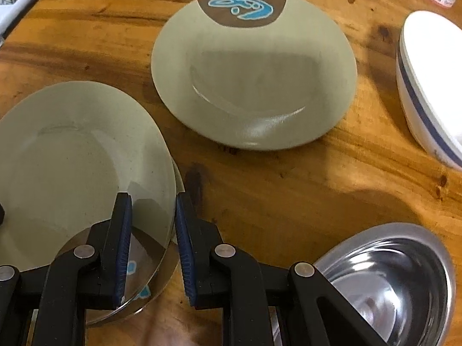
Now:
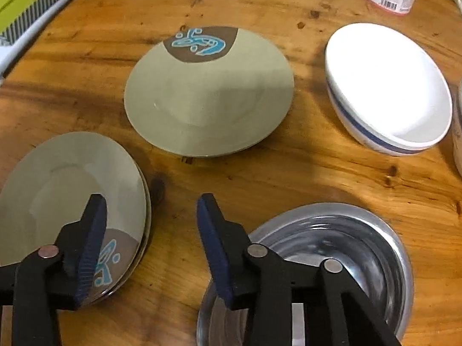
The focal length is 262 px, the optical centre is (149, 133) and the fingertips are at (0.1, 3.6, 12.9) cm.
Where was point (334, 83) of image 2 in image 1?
[411, 71]
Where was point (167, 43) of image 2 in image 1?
[202, 2]
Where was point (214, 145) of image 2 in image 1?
[266, 134]
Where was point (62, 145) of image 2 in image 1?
[71, 123]
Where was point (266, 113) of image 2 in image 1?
[328, 101]
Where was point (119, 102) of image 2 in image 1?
[142, 69]
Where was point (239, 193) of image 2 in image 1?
[291, 194]
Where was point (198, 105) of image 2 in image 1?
[245, 81]
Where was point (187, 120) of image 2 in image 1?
[231, 100]
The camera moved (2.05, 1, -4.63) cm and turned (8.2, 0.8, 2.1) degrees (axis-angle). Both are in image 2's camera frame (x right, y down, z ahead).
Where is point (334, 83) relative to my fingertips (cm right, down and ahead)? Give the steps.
Match in image 1: (411, 71)
Lens distortion: too large to triangulate
Estimated depth: about 13.3 cm
Right of the camera: about 11.6 cm
Down from the camera: about -3.1 cm
Offset = (right, down, depth) - fingertips = (11.6, -3.1, 13.3) - (0.1, 3.6, 12.9) = (11.5, -6.7, 0.4) cm
Between the fingers? no
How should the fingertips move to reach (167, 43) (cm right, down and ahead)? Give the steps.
Match in image 1: (202, 2)
Lens distortion: too large to triangulate
Estimated depth: about 26.1 cm
Right of the camera: about 1.9 cm
Down from the camera: about -9.3 cm
Offset = (right, down, depth) - fingertips = (1.9, -9.3, 26.1) - (0.1, 3.6, 12.9) = (1.8, -12.9, 13.2) cm
Between the fingers? no
